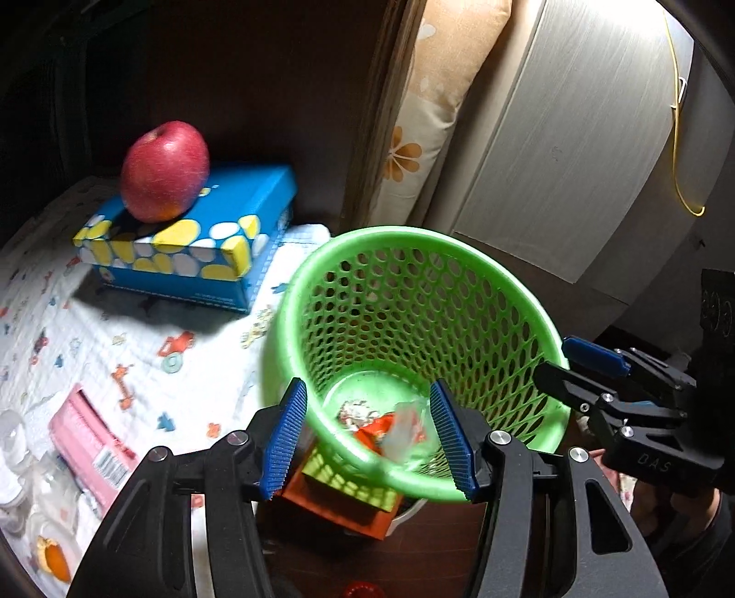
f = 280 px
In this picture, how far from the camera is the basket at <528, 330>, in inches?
10.9 in.
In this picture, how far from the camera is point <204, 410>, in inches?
7.3 in.
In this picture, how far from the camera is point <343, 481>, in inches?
13.3 in.
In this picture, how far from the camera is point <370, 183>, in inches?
13.6 in.
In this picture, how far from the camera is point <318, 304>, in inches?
10.8 in.
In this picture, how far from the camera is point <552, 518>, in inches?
2.1 in.
